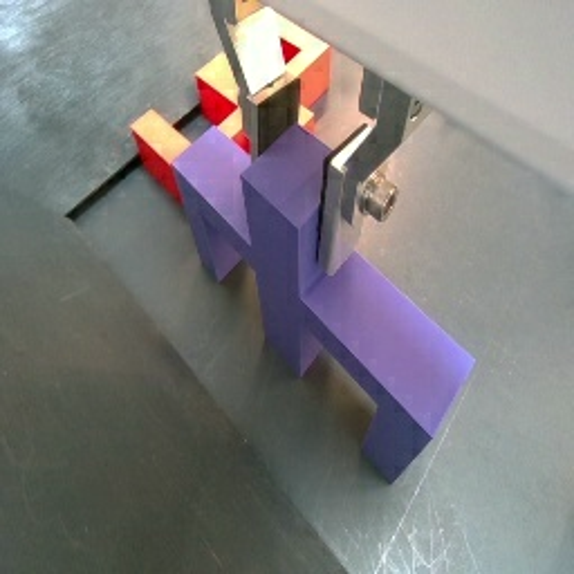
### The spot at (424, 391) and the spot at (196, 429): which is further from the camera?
The spot at (196, 429).

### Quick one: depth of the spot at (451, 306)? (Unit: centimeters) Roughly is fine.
22 centimeters.

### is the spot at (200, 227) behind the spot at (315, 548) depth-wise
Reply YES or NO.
YES.

